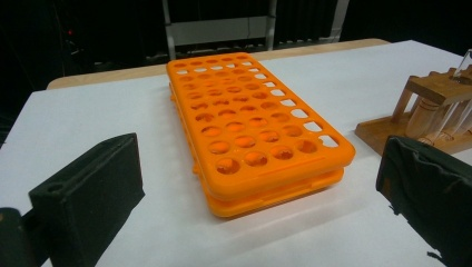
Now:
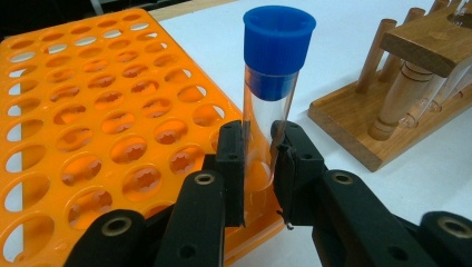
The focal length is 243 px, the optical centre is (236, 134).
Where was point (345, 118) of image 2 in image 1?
[382, 135]
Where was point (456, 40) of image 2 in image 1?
[449, 88]
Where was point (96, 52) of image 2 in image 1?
[225, 74]
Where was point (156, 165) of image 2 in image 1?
[274, 130]
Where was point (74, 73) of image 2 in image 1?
[215, 84]
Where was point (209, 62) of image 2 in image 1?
hidden
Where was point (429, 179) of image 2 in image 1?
hidden
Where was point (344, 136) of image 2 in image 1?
[380, 145]
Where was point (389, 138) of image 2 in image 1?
hidden
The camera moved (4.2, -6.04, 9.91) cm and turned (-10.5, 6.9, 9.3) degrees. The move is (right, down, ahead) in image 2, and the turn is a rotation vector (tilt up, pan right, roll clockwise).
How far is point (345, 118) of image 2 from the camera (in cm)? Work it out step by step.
Match in image 1: (382, 135)
Lens distortion: small
Corrected for the turn = (382, 135) rotated by (10.5, -6.9, -9.3) degrees = (342, 71)
Disparity in y = 71 - 118 = -47 px
Pixels from centre = 71 - 134 = -63 px
Depth = (focal length * move down - pixels from centre * move ahead) / disparity = (243 * (-6.04) - (-63) * 9.91) / (-47) = (-1467.72 - (-624.33)) / (-47) = -843.39 / (-47) = 17.9 cm
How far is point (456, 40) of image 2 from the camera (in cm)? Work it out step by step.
Match in image 1: (449, 88)
Lens distortion: small
Corrected for the turn = (449, 88) rotated by (10.5, -6.9, -9.3) degrees = (400, 15)
Disparity in x = 400 - 456 = -56 px
Pixels from centre = 400 - 236 = 164 px
Depth = (focal length * move right - pixels from centre * move ahead) / disparity = (243 * 4.2 - 164 * 9.91) / (-56) = (1020.6 - 1625.24) / (-56) = -604.64 / (-56) = 10.8 cm
